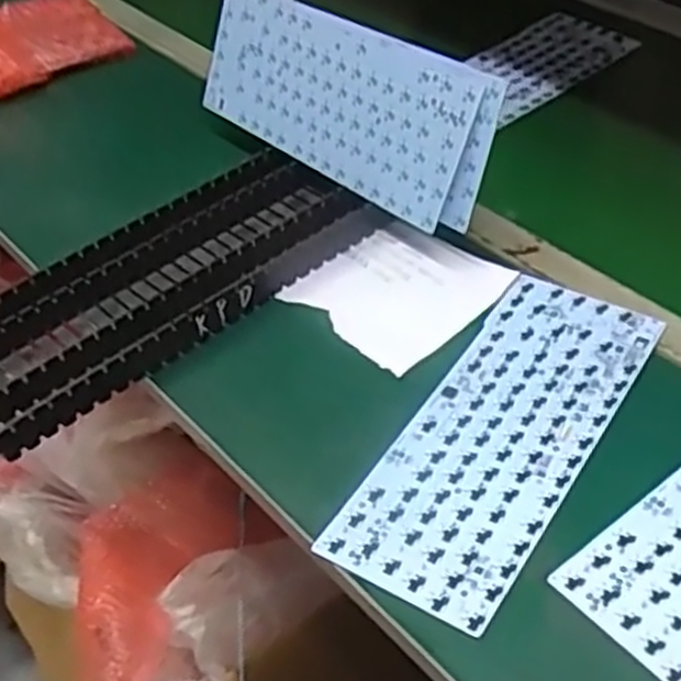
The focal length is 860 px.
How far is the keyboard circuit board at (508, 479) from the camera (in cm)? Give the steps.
Endpoints: (576, 292), (393, 596)
Real size ≈ 24.8 cm
Size in pixels = √((576 − 393)² + (596 − 292)²) = 355 px
Depth = focal length × real size ÷ size in pixels = 860 × 24.8 ÷ 355 = 60.1 cm
